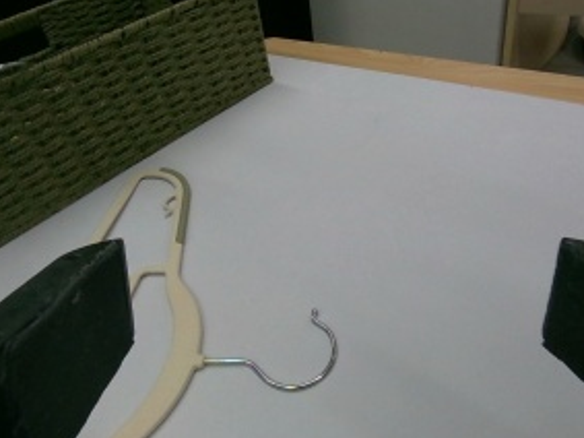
**what depth is the point at (287, 358) at
[centimetres]**
Looks like 25.2 cm.

**Looking at this photo, what's the depth of the point at (40, 58), in centimetres?**
Depth: 58.6 cm.

**How far would I have to move to get from the point at (40, 58) to the point at (230, 87) in a straight line, in centimetres?**
About 27.7 cm, straight-line.

**Please tell me the depth of the point at (300, 290) as seen from the camera. [centimetres]**
Around 28.9 cm.

**Camera distance of the point at (225, 98), in centimetres?**
It's about 50.6 cm away.

**the depth at the point at (230, 87), in centimetres?**
Roughly 50.5 cm.

